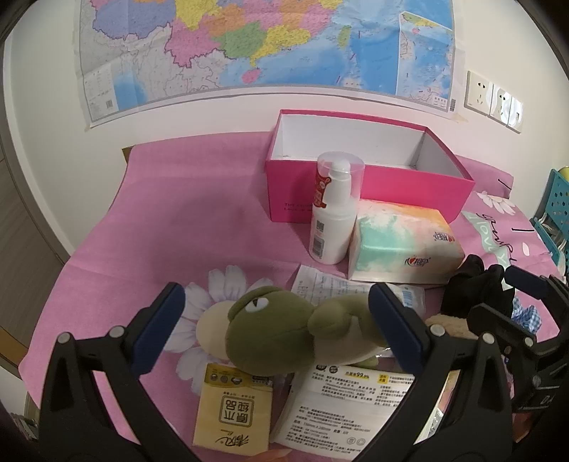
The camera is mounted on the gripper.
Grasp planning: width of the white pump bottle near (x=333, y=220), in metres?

0.042

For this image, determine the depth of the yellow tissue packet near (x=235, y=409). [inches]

4.3

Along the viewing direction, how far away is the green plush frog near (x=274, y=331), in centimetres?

12.2

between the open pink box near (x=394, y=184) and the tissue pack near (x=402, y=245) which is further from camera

open pink box

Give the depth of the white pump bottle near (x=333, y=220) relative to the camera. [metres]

0.197

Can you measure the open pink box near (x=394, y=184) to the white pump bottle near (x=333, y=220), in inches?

3.8

